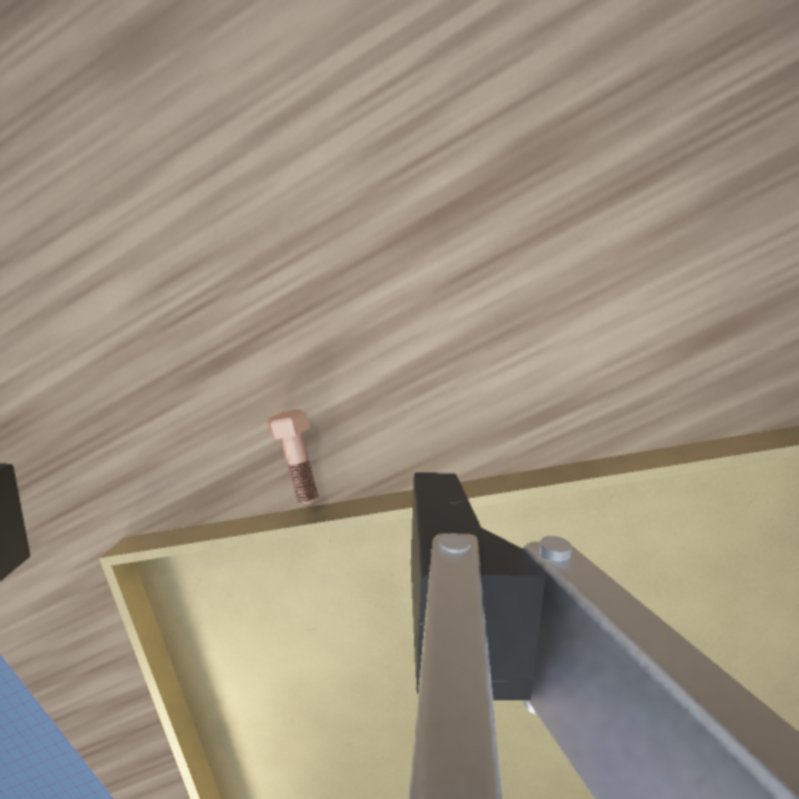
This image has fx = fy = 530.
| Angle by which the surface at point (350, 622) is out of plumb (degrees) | 90 |
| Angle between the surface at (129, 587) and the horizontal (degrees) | 90 |
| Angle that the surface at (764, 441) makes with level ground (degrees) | 90 |
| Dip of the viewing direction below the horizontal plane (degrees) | 75 |
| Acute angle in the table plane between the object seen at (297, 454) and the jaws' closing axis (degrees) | 77 |
